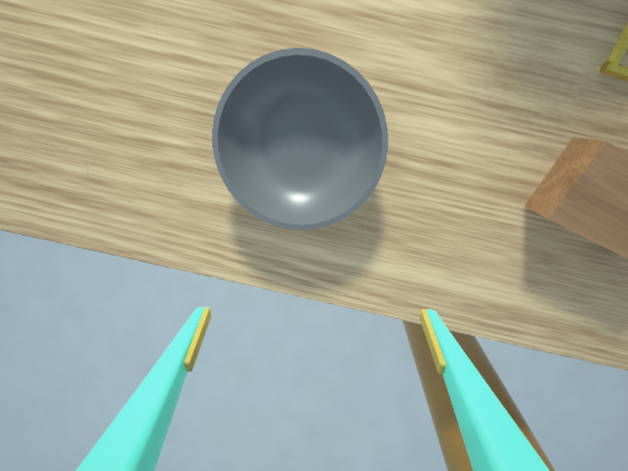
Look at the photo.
the block horizontal side vs hand: Right
offset from gripper axis to the spot at (509, 86): 10 centimetres to the right, 6 centimetres up
the bowl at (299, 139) in-plane gripper correction: 1 centimetre to the left, 4 centimetres up
required lateral move for the spot at (41, 58): Left
the spot at (167, 27) distance from fingertips: 17 centimetres
gripper advance to level with the bowl: 10 centimetres
